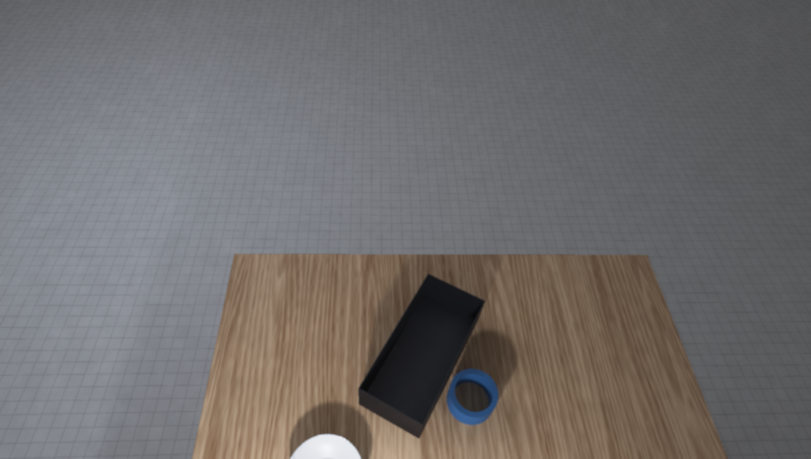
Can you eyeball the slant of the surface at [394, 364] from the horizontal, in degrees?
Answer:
About 0°.
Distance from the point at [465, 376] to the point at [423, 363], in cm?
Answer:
About 9.9 cm.
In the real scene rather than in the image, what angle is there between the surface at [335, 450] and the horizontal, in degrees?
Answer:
About 34°.
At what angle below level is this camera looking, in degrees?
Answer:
About 52°.
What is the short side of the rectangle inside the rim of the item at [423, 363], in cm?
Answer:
About 13.4 cm.
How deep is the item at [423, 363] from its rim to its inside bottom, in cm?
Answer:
About 8.8 cm.
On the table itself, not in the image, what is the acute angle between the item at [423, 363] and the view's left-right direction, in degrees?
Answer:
About 62°.
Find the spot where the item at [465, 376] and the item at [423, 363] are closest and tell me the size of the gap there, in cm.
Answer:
About 0.9 cm.
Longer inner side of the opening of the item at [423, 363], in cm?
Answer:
About 29.1 cm.
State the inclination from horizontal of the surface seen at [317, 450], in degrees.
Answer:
About 35°.
